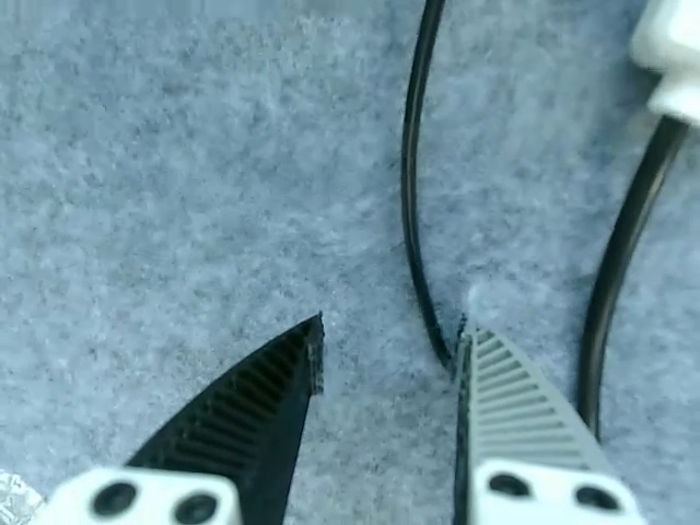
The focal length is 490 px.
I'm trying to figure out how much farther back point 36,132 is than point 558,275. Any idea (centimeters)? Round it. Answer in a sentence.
The depth of point 36,132 exceeds that of point 558,275 by 4 centimeters.

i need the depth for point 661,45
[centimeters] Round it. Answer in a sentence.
The range from the camera to point 661,45 is 9 centimeters.

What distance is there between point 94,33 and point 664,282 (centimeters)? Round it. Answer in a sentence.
The 3D distance between point 94,33 and point 664,282 comes to 15 centimeters.

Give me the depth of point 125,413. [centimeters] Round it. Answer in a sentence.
From the lens, point 125,413 is about 17 centimeters away.

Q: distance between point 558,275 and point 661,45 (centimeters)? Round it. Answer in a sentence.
The straight-line distance between point 558,275 and point 661,45 is 5 centimeters.

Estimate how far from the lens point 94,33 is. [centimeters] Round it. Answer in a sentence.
Looking through the camera, point 94,33 is about 13 centimeters away.

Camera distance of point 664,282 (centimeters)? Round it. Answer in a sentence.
Measured from the camera, point 664,282 is 11 centimeters away.

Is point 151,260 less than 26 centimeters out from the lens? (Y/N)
Y

